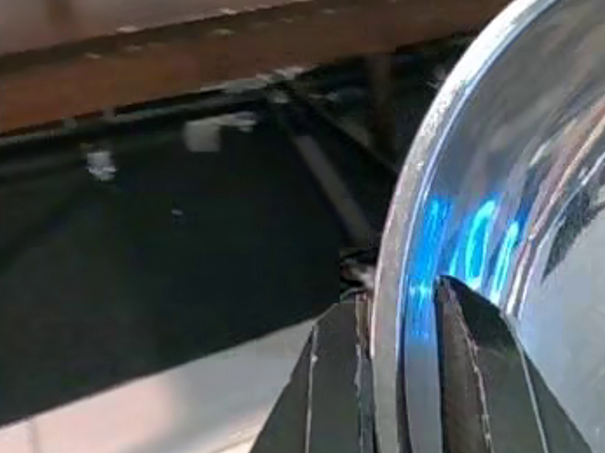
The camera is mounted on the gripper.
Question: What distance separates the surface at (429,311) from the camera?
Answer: 3.9 inches

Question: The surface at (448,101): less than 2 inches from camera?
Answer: no

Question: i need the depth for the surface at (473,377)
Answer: 3.2 inches

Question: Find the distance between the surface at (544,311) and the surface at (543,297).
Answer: 0.1 inches

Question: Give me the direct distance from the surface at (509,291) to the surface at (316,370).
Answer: 2.0 inches

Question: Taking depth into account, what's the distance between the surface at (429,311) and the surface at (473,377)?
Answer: 0.7 inches

